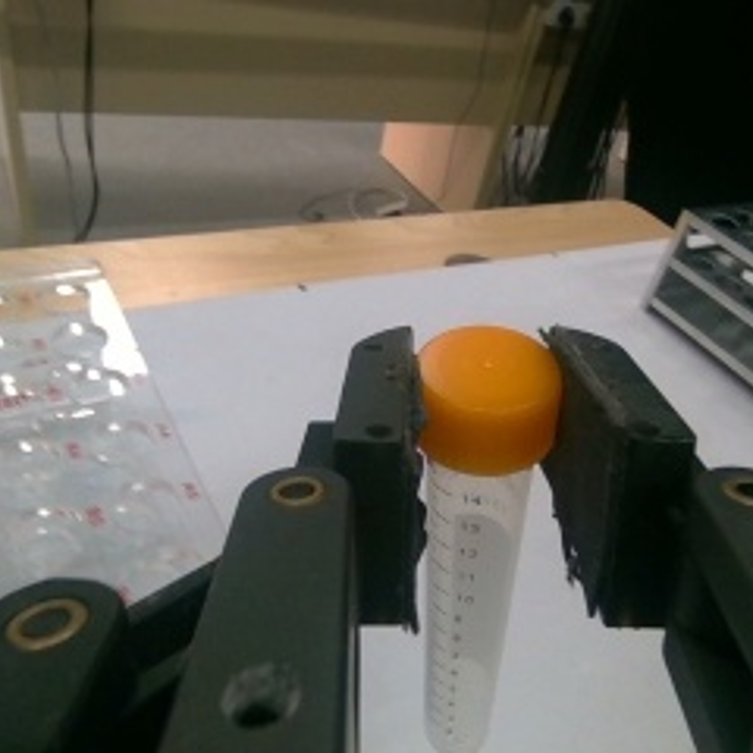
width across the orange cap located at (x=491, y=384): 1.8 cm
